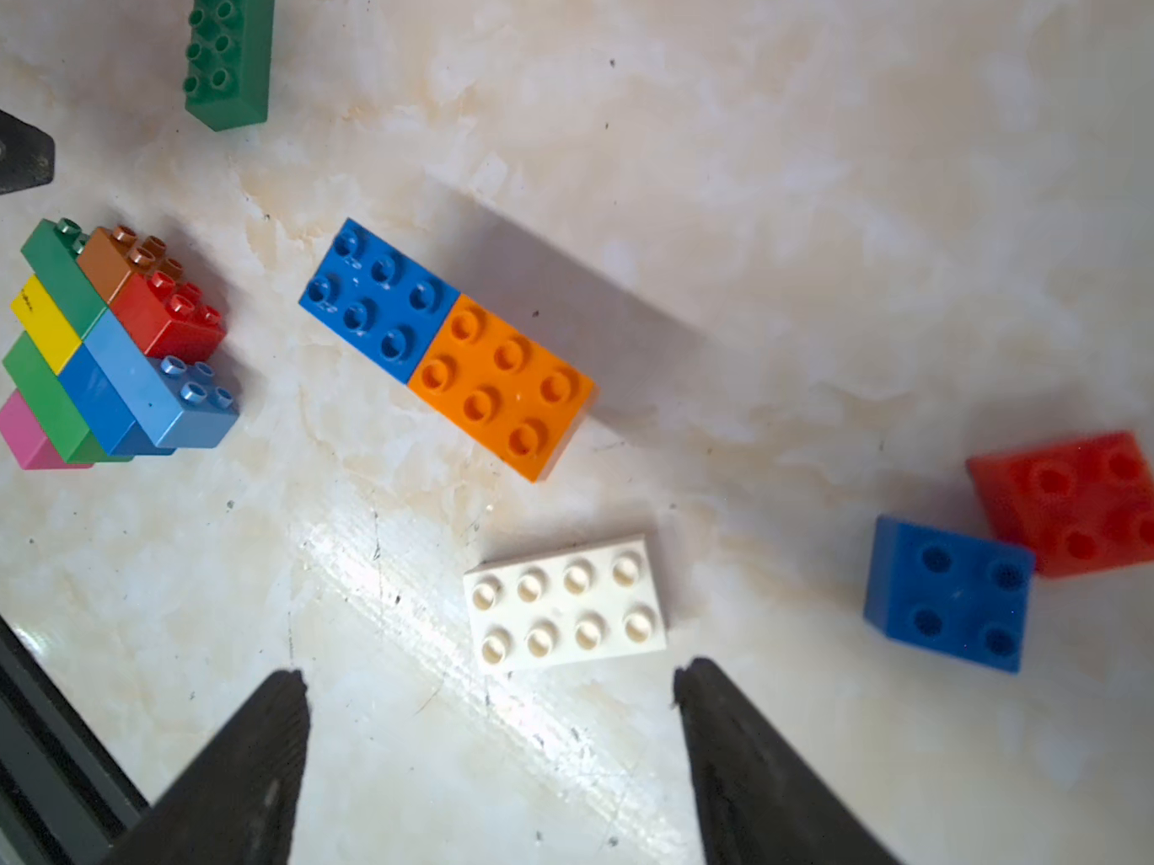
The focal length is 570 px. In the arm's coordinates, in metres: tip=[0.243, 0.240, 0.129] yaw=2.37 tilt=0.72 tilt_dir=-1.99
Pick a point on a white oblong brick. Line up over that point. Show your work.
White oblong brick: at (566, 604)
Where the gripper would land: (581, 604)
Offset right in the picture ≈ -0.006 m
Offset up in the picture ≈ 0.000 m
Picture right, in the arm's axes = (cos(yaw), sin(yaw)) = (cos(2.37), sin(2.37)) = (-0.717, 0.697)
Picture up, in the arm's axes = (-sin(yaw), cos(yaw)) = (-0.697, -0.717)
Move = offset right · picture right + offset up · picture up = -0.006 · (-0.717, 0.697) + 0.000 · (-0.697, -0.717) = (0.004, -0.004) m
Target = tip + move = (0.243, 0.240) + (0.004, -0.004) = (0.247, 0.236) m
Length of the move = √(0.004² + (-0.004)²) = 0.006 m
Lined up already (within 0.02 m)? 0.006 < 0.02, so yes
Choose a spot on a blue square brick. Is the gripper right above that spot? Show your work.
Blue square brick: at (952, 589)
Where the gripper would land: (581, 604)
Offset right in the picture ≈ 0.107 m
Offset up in the picture ≈ 0.009 m
Picture right, in the arm's axes = (cos(yaw), sin(yaw)) = (cos(2.37), sin(2.37)) = (-0.717, 0.697)
Picture up, in the arm's axes = (-sin(yaw), cos(yaw)) = (-0.697, -0.717)
Move = offset right · picture right + offset up · picture up = 0.107 · (-0.717, 0.697) + 0.009 · (-0.697, -0.717) = (-0.083, 0.068) m
Target = tip + move = (0.243, 0.240) + (-0.083, 0.068) = (0.160, 0.308) m
Length of the move = √((-0.083)² + 0.068²) = 0.107 m
Lined up (within 0.02 m)? 0.107 ≥ 0.02, so no
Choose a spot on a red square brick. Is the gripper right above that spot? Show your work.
Red square brick: at (1076, 501)
Where the gripper would land: (581, 604)
Offset right in the picture ≈ 0.140 m
Offset up in the picture ≈ 0.033 m
Picture right, in the arm's axes = (cos(yaw), sin(yaw)) = (cos(2.37), sin(2.37)) = (-0.717, 0.697)
Picture up, in the arm's axes = (-sin(yaw), cos(yaw)) = (-0.697, -0.717)
Move = offset right · picture right + offset up · picture up = 0.140 · (-0.717, 0.697) + 0.033 · (-0.697, -0.717) = (-0.123, 0.074) m
Target = tip + move = (0.243, 0.240) + (-0.123, 0.074) = (0.120, 0.314) m
Length of the move = √((-0.123)² + 0.074²) = 0.144 m
Lined up (within 0.02 m)? 0.144 ≥ 0.02, so no
